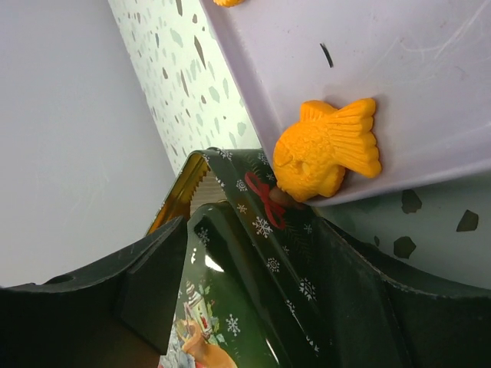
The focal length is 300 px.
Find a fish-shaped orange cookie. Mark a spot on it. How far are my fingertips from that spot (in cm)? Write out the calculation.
Where the fingertips would meet: pixel (248, 225), depth: about 14.9 cm
Fish-shaped orange cookie: pixel (331, 139), depth: about 11.7 cm
Ahead = object depth - fingertip depth = 11.7 - 14.9 = -3.2 cm
Right of the fingertips: about 3.2 cm
Down from the fingertips: about -3.7 cm
Distance = sqrt(ahead^2 + right^2 + down^2) = sqrt((-3.2)^2 + 3.2^2 + (-3.7)^2) = 5.8 cm
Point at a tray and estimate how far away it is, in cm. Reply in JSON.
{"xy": [416, 55], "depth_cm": 8.8}
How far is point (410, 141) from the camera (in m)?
0.100
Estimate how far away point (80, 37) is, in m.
0.568
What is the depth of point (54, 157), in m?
0.543
